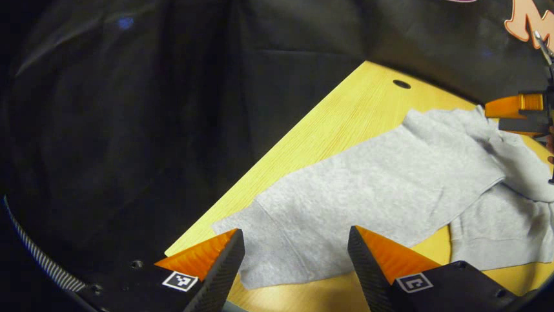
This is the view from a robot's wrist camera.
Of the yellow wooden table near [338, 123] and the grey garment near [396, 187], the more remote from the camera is the yellow wooden table.
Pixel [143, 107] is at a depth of 13.9 inches.
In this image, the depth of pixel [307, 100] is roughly 25.8 inches.
